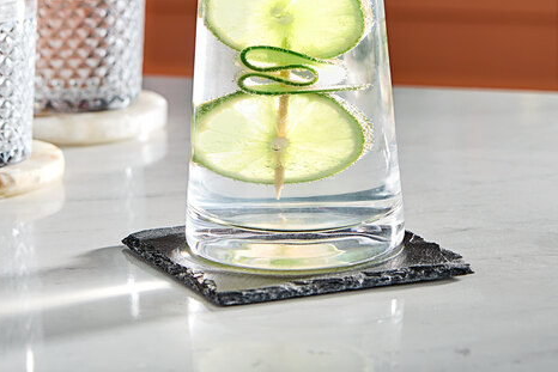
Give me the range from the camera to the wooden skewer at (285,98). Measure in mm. 925 mm
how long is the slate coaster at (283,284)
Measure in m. 0.151 m
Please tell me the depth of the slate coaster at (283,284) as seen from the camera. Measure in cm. 91.8 cm
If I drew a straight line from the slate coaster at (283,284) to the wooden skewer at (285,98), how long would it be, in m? 0.078 m
